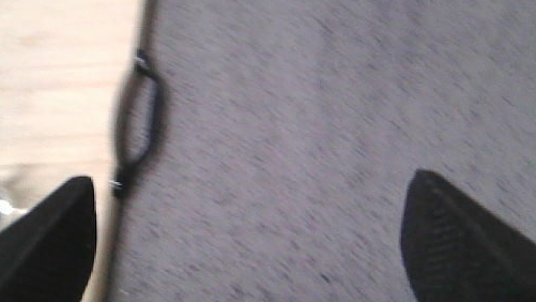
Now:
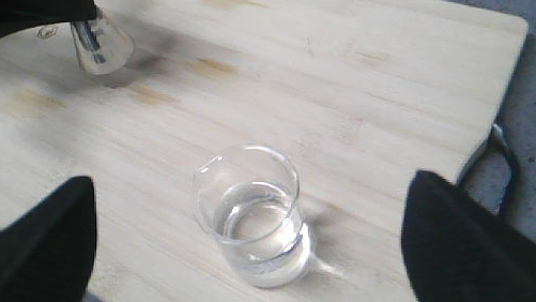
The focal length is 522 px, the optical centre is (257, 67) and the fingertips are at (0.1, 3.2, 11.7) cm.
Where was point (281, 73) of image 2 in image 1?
out of view
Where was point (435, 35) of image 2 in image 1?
[78, 5]
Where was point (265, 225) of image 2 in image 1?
out of view
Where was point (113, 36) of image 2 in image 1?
out of view
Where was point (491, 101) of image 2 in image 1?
[129, 40]
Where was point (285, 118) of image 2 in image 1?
out of view
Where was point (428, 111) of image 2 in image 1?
[84, 64]
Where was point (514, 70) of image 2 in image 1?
[143, 13]
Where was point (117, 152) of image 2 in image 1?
out of view
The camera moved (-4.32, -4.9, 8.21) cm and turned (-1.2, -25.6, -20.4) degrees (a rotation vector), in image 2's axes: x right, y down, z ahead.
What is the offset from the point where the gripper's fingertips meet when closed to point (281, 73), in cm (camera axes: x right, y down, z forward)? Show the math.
In image 1: out of view, so can't triangulate
Depth by eye ≈ 35.2 cm
Right of the camera = (x − centre x) × depth / focal length = (281 − 257) × 35.2 / 522 = 1.6 cm
Down from the camera = (y − centre y) × depth / focal length = (73 − 67) × 35.2 / 522 = 0.4 cm
From the fingertips = (right, down, depth) − fingertips = (1.6, 0.4, 35.2) − (0.1, 3.2, 11.7) = (1.5, -2.8, 23.5) cm
Between the fingers? no
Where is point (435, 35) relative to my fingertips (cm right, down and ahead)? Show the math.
In image 1: (78, 5)
Lens distortion: small
Without the rotation = (78, 5) rotated by (1.2, 25.6, 20.4) degrees = (347, -19)
Parallax in x = 347 − 435 = -88 px
Pixels from centre = 347 − 257 = 90 px
Depth = (focal length × move right − pixels from centre × move ahead) / parallax = (522 × (-4.32) − 90 × 8.21) / (-88) = (-2255.04 − 738.9) / (-88) = -2993.94 / (-88) = 34.0 cm
Right of the camera = (x − centre x) × depth / focal length = (435 − 257) × 34.0 / 522 = 11.6 cm
Down from the camera = (y − centre y) × depth / focal length = (35 − 67) × 34.0 / 522 = -2.1 cm
From the fingertips = (right, down, depth) − fingertips = (11.6, -2.1, 34.0) − (0.1, 3.2, 11.7) = (11.5, -5.3, 22.3) cm
Between the fingers? no
